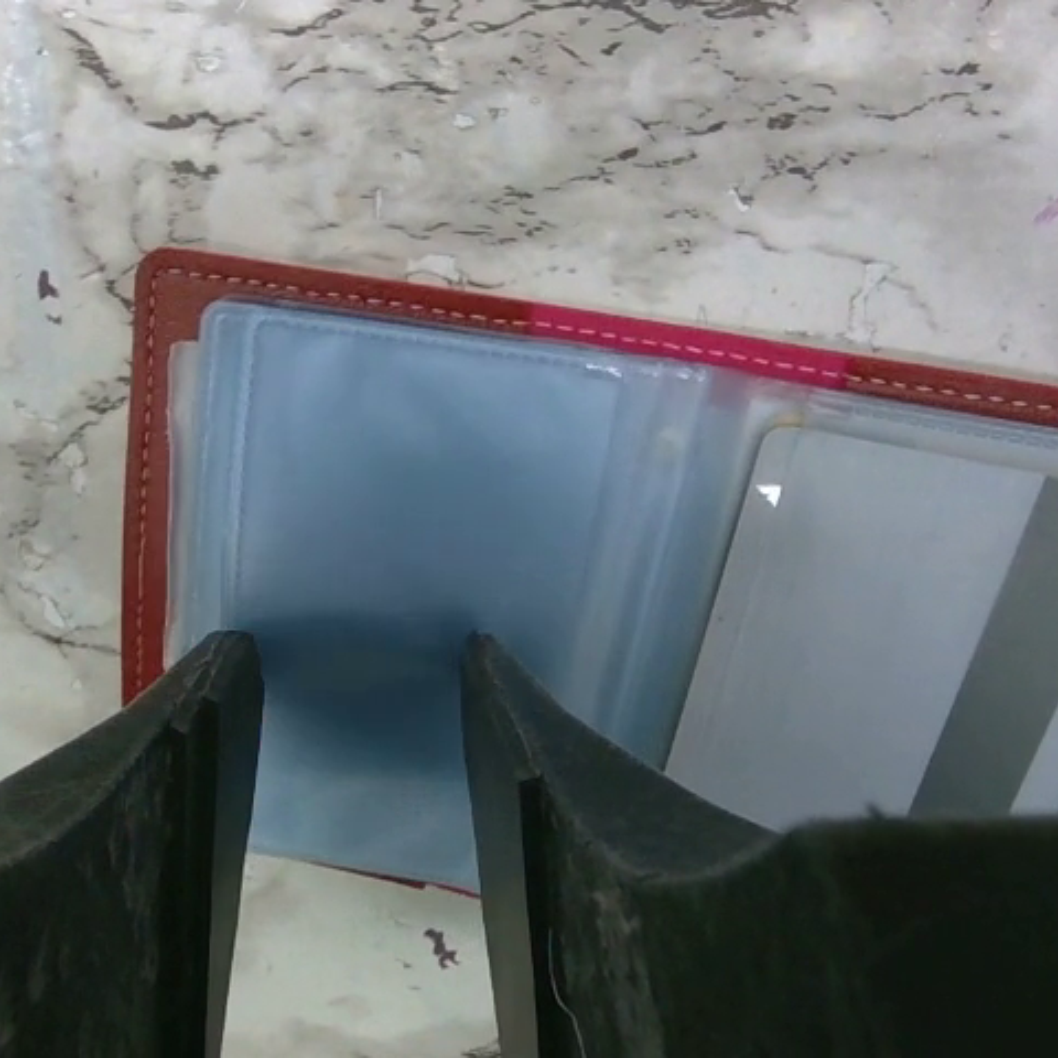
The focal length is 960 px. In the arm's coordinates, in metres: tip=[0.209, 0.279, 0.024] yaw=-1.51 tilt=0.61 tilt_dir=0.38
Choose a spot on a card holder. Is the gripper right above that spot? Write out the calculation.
Card holder: pixel (446, 488)
Spot straight below the gripper: (370, 636)
Offset right in the picture ≈ 0.013 m
Offset up in the picture ≈ 0.026 m
Picture right, in the arm's axes = (cos(yaw), sin(yaw)) = (cos(-1.51), sin(-1.51)) = (0.061, -0.998)
Picture up, in the arm's axes = (-sin(yaw), cos(yaw)) = (0.998, 0.061)
Move = offset right × picture right + offset up × picture up = 0.013 × (0.061, -0.998) + 0.026 × (0.998, 0.061) = (0.027, -0.011) m
New position = tip + move = (0.209, 0.279) + (0.027, -0.011) = (0.236, 0.268) m
Distance to move = √(0.027² + (-0.011)²) = 0.029 m
Lined up (within 0.02 m)? 0.029 ≥ 0.02, so no
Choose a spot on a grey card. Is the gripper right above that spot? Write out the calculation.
Grey card: pixel (882, 629)
Spot straight below the gripper: (370, 636)
Offset right in the picture ≈ 0.078 m
Offset up in the picture ≈ 0.006 m
Picture right, in the arm's axes = (cos(yaw), sin(yaw)) = (cos(-1.51), sin(-1.51)) = (0.061, -0.998)
Picture up, in the arm's axes = (-sin(yaw), cos(yaw)) = (0.998, 0.061)
Move = offset right × picture right + offset up × picture up = 0.078 × (0.061, -0.998) + 0.006 × (0.998, 0.061) = (0.011, -0.077) m
New position = tip + move = (0.209, 0.279) + (0.011, -0.077) = (0.220, 0.202) m
Distance to move = √(0.011² + (-0.077)²) = 0.078 m
Lined up (within 0.02 m)? 0.078 ≥ 0.02, so no
